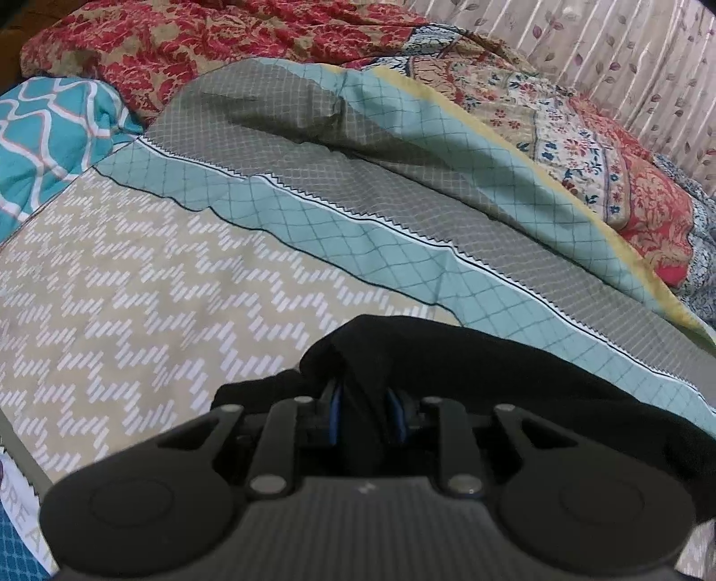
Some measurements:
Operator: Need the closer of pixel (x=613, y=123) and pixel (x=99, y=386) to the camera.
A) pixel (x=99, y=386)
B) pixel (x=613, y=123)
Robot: A
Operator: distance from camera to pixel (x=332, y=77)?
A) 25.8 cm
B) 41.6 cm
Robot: B
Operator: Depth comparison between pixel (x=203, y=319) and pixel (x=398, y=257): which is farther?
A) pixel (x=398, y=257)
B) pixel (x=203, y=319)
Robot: A
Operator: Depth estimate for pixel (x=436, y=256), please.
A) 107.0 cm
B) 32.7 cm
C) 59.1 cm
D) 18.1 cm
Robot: B
